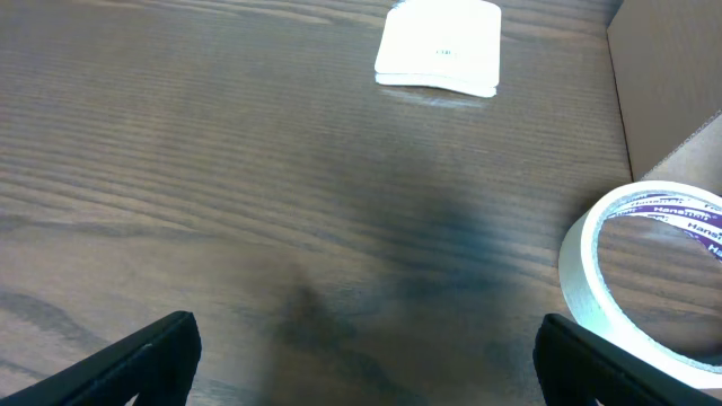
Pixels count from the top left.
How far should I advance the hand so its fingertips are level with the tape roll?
90 millimetres

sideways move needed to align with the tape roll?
154 millimetres to the right

